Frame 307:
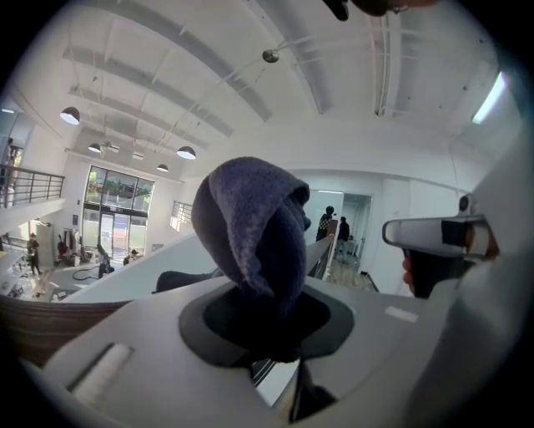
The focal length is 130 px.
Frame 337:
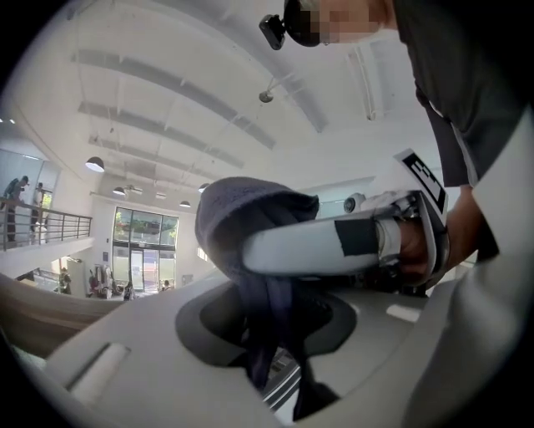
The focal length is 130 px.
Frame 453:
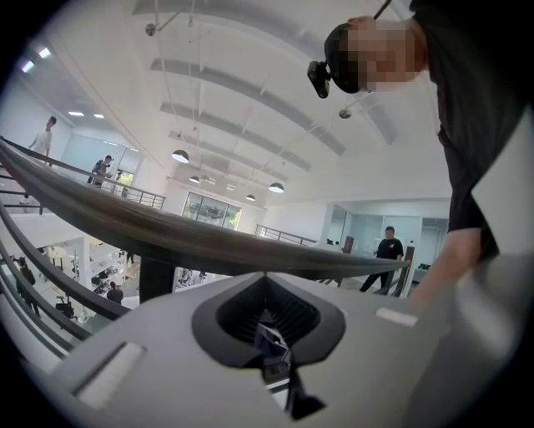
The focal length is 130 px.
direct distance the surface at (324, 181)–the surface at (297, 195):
1.24 m
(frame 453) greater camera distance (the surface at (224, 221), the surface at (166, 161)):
the surface at (224, 221)
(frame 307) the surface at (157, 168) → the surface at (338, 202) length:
6.61 m
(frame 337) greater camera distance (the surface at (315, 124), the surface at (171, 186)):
the surface at (171, 186)
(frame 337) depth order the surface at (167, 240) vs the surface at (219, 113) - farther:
the surface at (167, 240)
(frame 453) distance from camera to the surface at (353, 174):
2.80 m
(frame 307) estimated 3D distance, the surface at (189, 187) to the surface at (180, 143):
1.88 m
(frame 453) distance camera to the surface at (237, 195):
6.69 m
